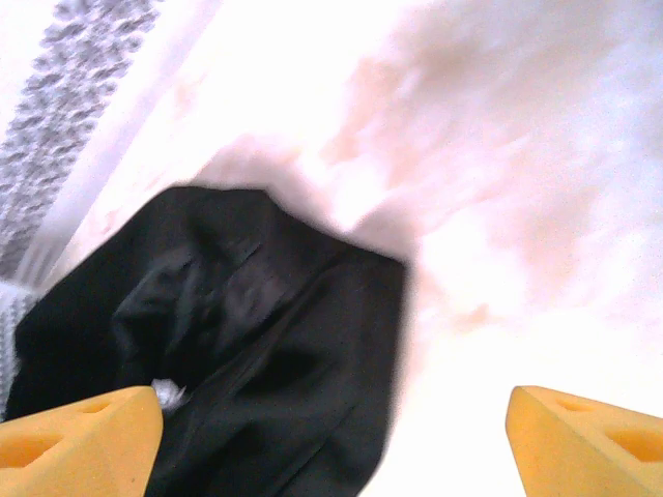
(1) Is the spot at (22, 143) further back in the scene than the spot at (260, 354)? Answer yes or no.
Solution: yes
(2) Is the spot at (150, 393) located more distant from the camera compared to the spot at (303, 393)? Answer yes or no.
Solution: no
(3) Checking: how far is the spot at (278, 347) from my camera right now in centimeters?
Solution: ~21.9 cm
(4) The spot at (329, 32) — depth in centimeters?
Solution: ~27.0 cm
(5) Tell me the distance from the camera to the spot at (589, 59). (Unit: centimeters)
Solution: ~16.7 cm
(6) I'd like to know the distance between the spot at (150, 393) and the spot at (589, 59). (Unit: centimeters)
Solution: ~20.0 cm
(7) What's the straight distance from the spot at (303, 393) over to the spot at (278, 347) in centimeters?
Solution: ~2.8 cm
